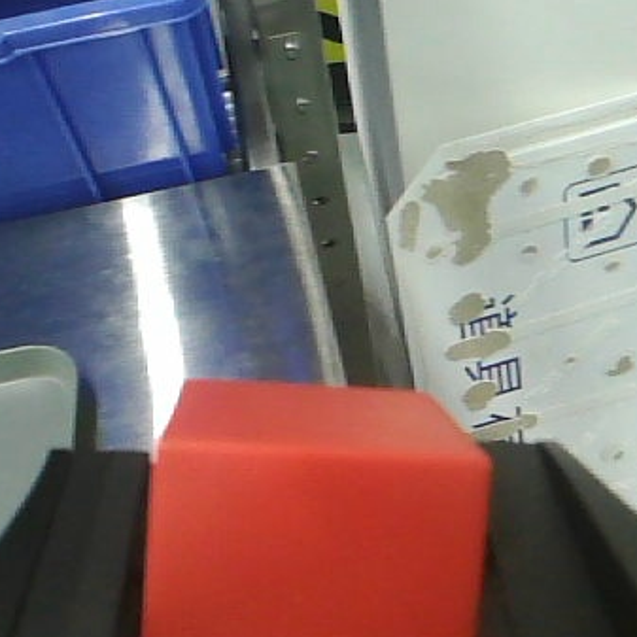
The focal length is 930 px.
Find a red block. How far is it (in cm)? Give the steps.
Pixel: (316, 532)
Opposite edges: (147, 556), (481, 576)
Apparent size = √((481 − 147)² + (576 − 556)²) = 335 px
True size ≈ 3.2 cm
Distance from the camera = focal length × true size ÷ apparent size = 930 × 3.2 ÷ 335 = 8.9 cm
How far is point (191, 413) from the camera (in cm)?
9.9
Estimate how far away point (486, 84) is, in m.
0.851
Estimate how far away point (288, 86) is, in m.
0.733
